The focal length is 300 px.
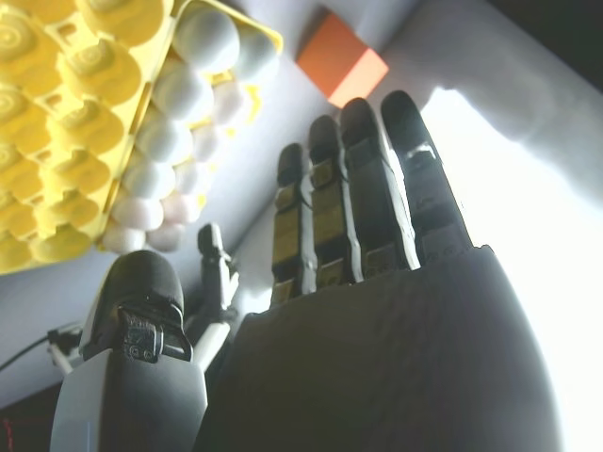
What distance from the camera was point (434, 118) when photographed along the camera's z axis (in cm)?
50.1

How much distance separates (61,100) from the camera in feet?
0.482

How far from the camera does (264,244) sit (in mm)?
636

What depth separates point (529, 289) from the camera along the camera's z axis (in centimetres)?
43.7
